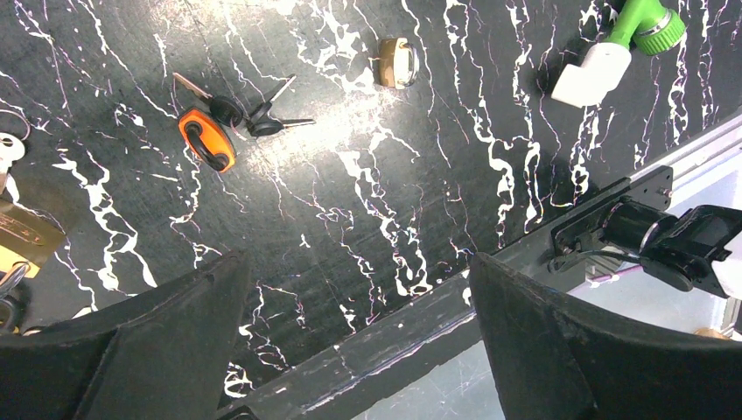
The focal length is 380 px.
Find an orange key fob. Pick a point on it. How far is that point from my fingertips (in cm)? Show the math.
Where the fingertips would meet: pixel (358, 258), depth ≈ 14.9 cm
Orange key fob: pixel (205, 136), depth ≈ 24.6 cm
Ahead = object depth − fingertip depth = 24.6 − 14.9 = 9.7 cm
Right of the fingertips ≈ -10.1 cm
Down from the fingertips ≈ -6.8 cm
Total distance = √(ahead² + right² + down²) = √(9.7² + (-10.1)² + (-6.8)²) = 15.6 cm
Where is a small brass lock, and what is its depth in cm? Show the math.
Pixel: (397, 52)
Opposite edges: (399, 38), (399, 88)
Size in the image = 88 − 38 = 50 px
True size ≈ 3.7 cm
Distance = focal length × true size ÷ size in the image = 380 × 3.7 ÷ 50 = 28.1 cm
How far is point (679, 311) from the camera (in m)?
0.676
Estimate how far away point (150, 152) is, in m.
0.277
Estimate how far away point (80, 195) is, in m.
0.271
